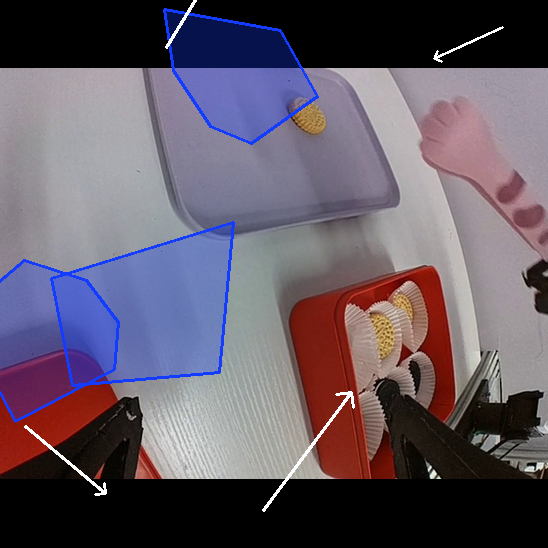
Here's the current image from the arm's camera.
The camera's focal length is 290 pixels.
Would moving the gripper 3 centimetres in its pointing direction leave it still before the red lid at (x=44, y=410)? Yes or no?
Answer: No.
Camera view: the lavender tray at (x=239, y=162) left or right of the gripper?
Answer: Left.
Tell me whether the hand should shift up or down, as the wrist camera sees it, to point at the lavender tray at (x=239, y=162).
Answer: Up.
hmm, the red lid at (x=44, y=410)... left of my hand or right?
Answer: Left.
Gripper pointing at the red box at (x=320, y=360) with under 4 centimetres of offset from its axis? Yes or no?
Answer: No.
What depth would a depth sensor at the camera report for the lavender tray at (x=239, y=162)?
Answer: Roughly 24.0 centimetres.
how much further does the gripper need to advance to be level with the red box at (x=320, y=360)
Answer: Roughly 10.1 centimetres.
